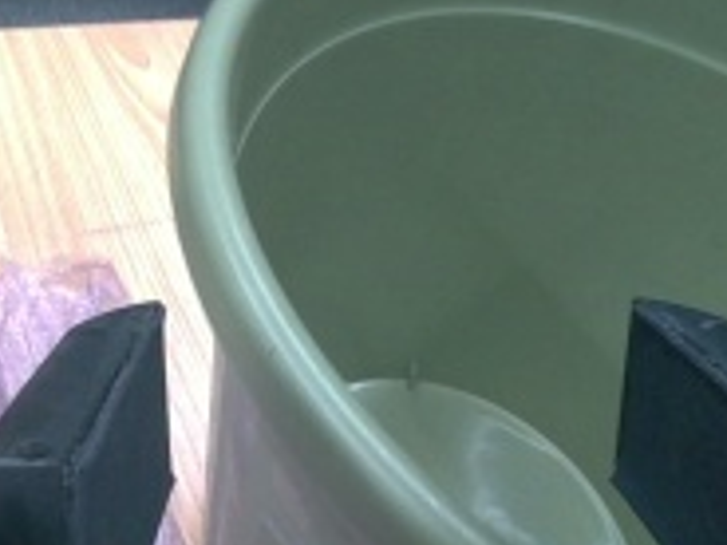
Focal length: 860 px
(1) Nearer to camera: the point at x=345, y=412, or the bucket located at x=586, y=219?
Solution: The point at x=345, y=412.
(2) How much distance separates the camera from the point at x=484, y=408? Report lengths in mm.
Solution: 279 millimetres.
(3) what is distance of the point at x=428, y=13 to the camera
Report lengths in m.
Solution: 0.216 metres.
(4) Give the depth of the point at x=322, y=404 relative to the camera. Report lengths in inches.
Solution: 4.3 inches.
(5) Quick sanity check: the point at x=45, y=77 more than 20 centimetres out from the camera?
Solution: Yep.
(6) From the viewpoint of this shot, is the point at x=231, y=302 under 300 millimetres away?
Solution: Yep.
